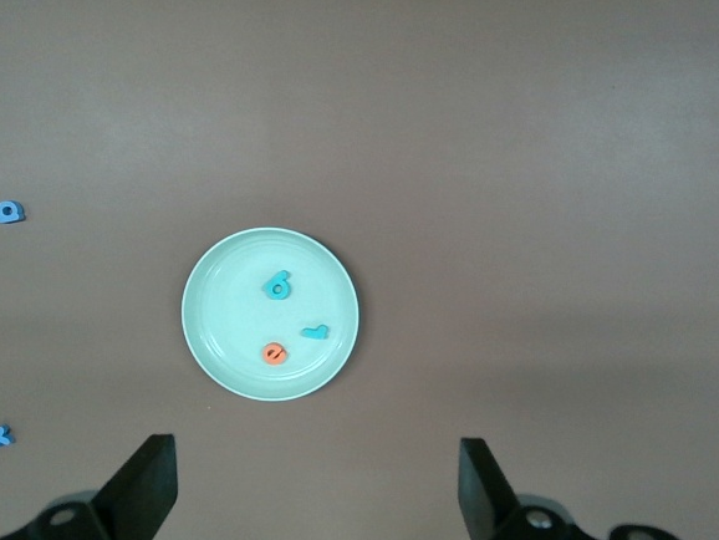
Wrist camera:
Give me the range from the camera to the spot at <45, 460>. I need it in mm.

593mm

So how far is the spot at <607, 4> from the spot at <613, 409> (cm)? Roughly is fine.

45cm

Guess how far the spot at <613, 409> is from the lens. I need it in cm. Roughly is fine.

57cm

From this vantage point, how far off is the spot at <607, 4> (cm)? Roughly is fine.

51cm

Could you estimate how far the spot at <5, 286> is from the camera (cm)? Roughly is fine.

56cm

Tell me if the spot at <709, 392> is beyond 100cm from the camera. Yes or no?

No

